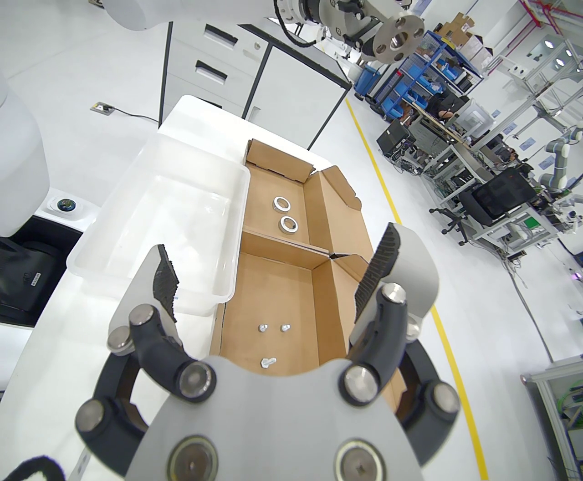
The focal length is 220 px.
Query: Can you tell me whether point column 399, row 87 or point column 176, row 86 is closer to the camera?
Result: I'd say point column 176, row 86.
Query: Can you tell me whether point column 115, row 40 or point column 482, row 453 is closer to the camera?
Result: I'd say point column 482, row 453.
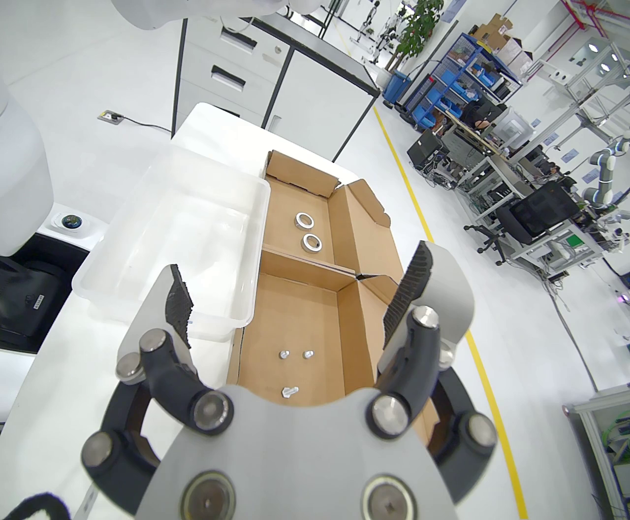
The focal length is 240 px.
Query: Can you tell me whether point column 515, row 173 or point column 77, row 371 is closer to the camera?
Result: I'd say point column 77, row 371.
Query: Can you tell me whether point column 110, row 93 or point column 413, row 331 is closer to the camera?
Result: I'd say point column 413, row 331.
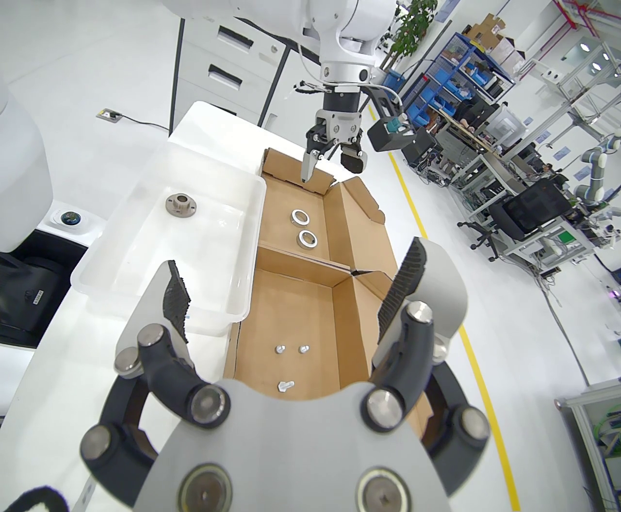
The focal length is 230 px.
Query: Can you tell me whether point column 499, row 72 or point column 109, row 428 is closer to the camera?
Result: I'd say point column 109, row 428.
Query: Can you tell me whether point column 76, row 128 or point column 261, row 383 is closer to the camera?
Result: I'd say point column 261, row 383.
